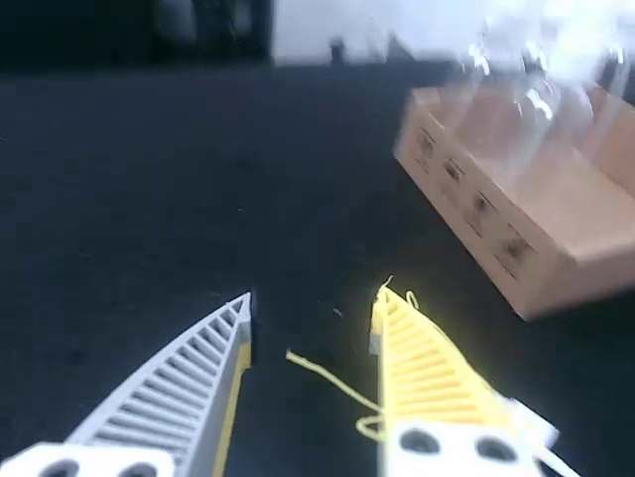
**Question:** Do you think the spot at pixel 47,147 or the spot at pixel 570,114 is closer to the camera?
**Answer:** The spot at pixel 570,114, by the look of it.

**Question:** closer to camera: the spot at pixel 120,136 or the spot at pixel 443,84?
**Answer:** It's the spot at pixel 120,136.

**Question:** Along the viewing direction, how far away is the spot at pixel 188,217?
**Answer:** I'd estimate 28.1 cm.

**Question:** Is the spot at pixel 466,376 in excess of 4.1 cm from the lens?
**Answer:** yes

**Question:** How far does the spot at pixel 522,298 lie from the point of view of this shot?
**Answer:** 22.8 cm or so.

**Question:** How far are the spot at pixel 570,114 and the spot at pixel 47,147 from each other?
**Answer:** Somewhere around 32.8 cm.

